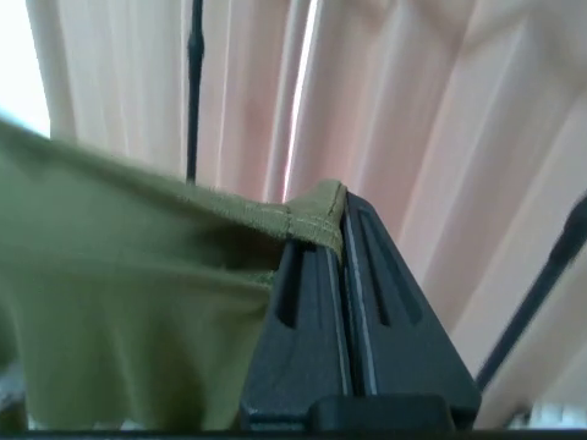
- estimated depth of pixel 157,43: 44.4 in
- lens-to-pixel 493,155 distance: 25.1 in
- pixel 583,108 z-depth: 22.0 in
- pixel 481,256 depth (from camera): 29.3 in
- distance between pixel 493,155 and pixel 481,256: 8.1 in
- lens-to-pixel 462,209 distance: 27.5 in
